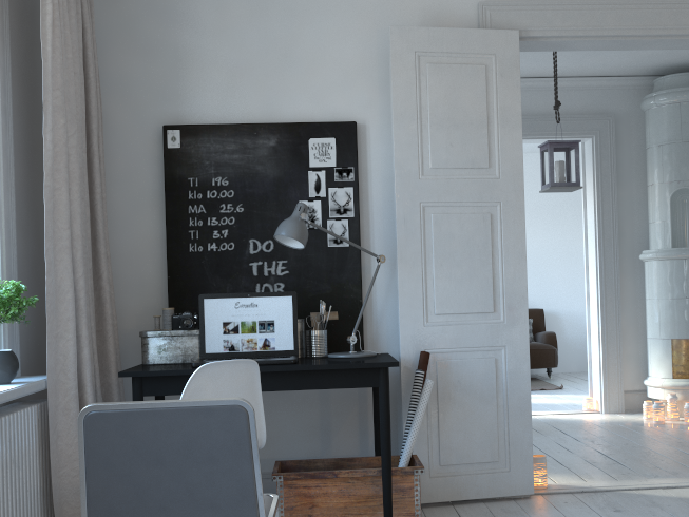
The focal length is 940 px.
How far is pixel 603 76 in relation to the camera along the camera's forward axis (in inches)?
306

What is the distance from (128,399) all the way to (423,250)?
1.63 meters

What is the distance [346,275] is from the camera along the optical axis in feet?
15.2

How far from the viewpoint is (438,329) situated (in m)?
4.55

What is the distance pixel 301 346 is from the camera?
4.45 metres

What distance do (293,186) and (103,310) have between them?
1087mm

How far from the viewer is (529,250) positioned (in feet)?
38.7

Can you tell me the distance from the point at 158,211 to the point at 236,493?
259 centimetres

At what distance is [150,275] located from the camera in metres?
4.67

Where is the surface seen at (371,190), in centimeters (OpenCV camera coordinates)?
(14, -34, 472)

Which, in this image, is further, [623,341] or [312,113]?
[623,341]

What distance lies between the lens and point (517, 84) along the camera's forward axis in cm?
469

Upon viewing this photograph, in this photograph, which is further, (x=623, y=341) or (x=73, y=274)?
(x=623, y=341)

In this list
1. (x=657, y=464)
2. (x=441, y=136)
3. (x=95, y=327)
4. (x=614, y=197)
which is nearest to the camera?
(x=95, y=327)

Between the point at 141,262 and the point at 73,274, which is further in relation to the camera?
the point at 141,262

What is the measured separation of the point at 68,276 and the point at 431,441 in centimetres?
186

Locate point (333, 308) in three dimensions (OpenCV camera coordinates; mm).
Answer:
(-51, 249, 4630)

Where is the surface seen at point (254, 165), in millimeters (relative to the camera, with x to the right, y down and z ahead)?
(-439, -458, 4652)

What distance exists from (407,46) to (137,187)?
1.50 meters

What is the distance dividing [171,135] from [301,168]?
65 centimetres

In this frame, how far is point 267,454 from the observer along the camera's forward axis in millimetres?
4649

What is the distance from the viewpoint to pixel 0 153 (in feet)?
12.6

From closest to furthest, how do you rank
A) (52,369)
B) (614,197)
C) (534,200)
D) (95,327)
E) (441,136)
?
(52,369) → (95,327) → (441,136) → (614,197) → (534,200)
